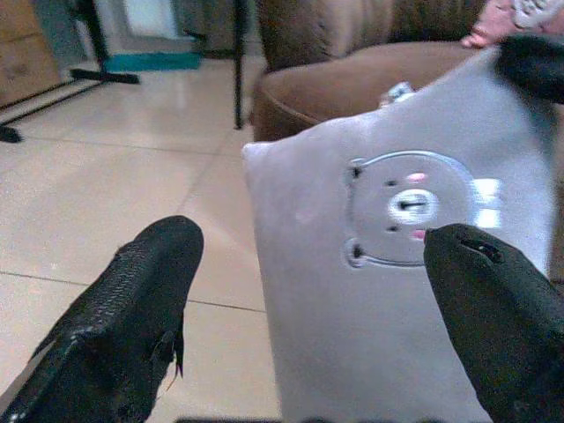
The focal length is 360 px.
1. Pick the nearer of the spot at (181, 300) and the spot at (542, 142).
the spot at (181, 300)
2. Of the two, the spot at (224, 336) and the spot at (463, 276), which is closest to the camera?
the spot at (463, 276)
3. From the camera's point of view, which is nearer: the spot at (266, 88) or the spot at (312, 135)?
the spot at (312, 135)
